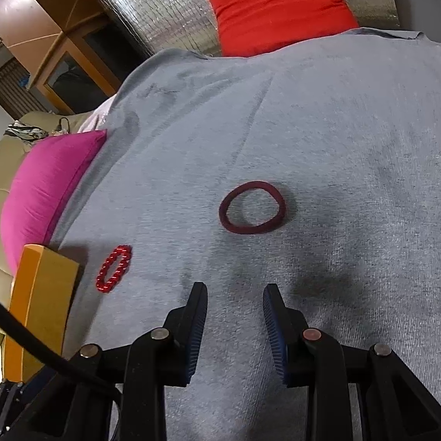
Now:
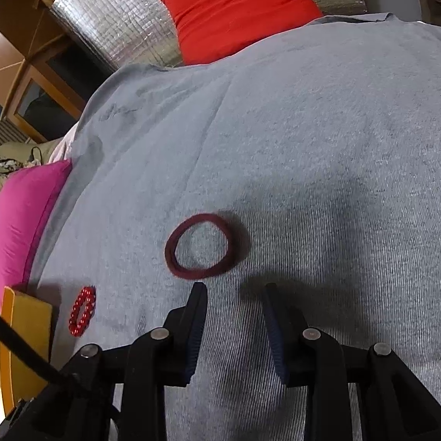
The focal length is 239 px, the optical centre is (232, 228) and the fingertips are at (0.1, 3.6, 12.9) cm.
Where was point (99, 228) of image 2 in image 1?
[138, 193]
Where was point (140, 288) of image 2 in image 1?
[187, 244]
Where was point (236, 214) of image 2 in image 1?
[285, 185]
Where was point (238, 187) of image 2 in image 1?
[286, 165]
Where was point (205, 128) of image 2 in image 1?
[251, 115]
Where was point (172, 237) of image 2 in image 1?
[226, 198]
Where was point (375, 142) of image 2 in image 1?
[399, 144]
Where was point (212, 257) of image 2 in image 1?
[262, 218]
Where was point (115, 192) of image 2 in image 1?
[156, 162]
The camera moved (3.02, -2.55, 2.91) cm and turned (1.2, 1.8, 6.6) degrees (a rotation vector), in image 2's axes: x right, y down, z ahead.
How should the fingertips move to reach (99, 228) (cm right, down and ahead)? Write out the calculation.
Same point in image 1: (138, 193)
Lens distortion: too large to triangulate
Depth by eye ≈ 27.8 cm
Right of the camera ≈ -17.5 cm
Down from the camera ≈ 0.0 cm
Offset = (right, down, depth) - fingertips = (-17.5, 0.0, 27.8) - (0.1, 3.6, 12.9) = (-17.6, -3.6, 14.9) cm
Would closing now pinch that exact spot? no
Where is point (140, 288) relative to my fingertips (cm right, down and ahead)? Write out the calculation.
Same point in image 1: (187, 244)
Lens distortion: too large to triangulate
Depth by eye ≈ 18.0 cm
Right of the camera ≈ -7.5 cm
Down from the camera ≈ 4.9 cm
Offset = (right, down, depth) - fingertips = (-7.5, 4.9, 18.0) - (0.1, 3.6, 12.9) = (-7.6, 1.3, 5.1) cm
Would closing now pinch that exact spot? no
